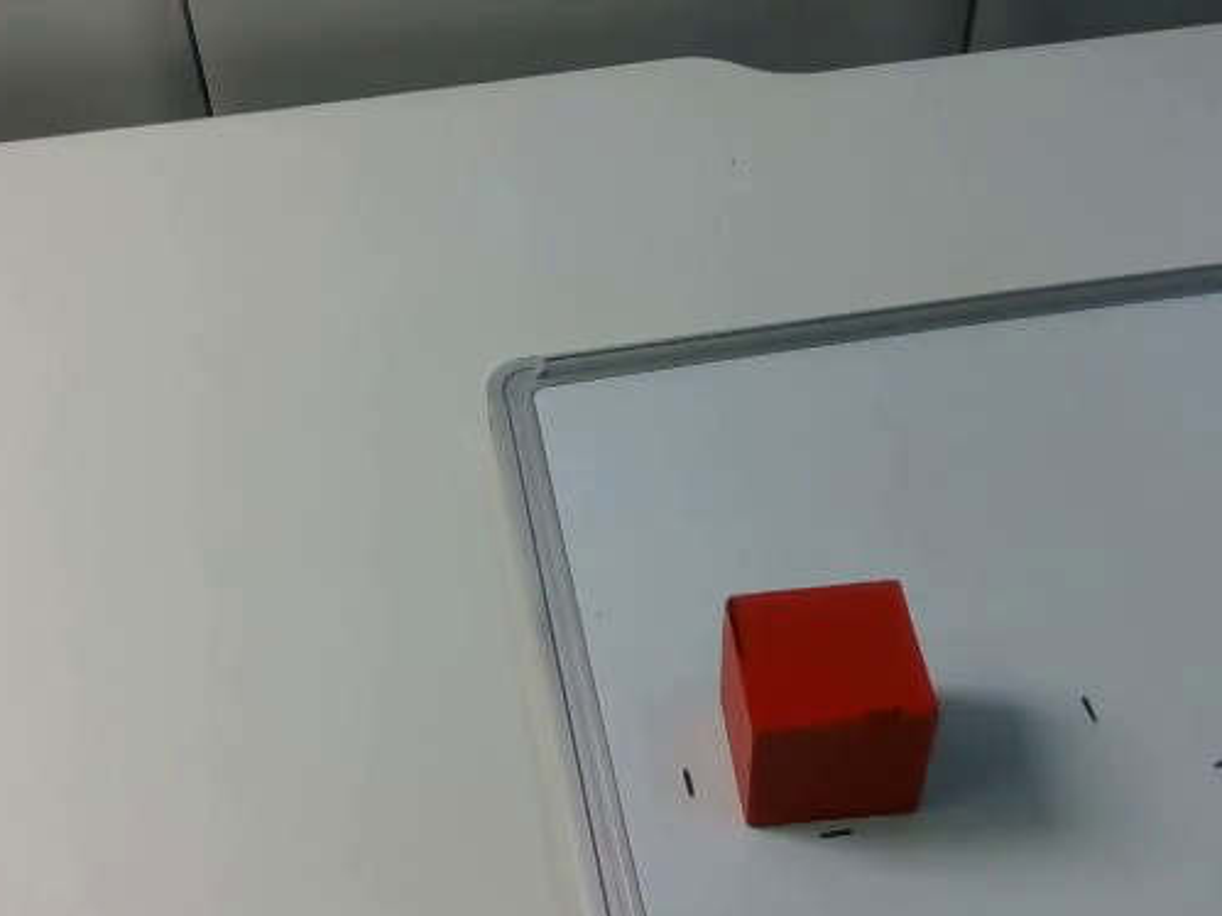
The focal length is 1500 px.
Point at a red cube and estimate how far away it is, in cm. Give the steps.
Position in the image: (826, 691)
Edge pixels: (818, 590), (841, 816)
Apparent size = sqrt((841 - 818)^2 + (816 - 590)^2) = 227 px
Real size: about 6.7 cm
Depth = focal length * real size / apparent size = 1500 * 6.7 / 227 = 44.3 cm
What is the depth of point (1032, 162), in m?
0.667
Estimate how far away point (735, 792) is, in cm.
45.8
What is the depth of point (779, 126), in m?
0.706
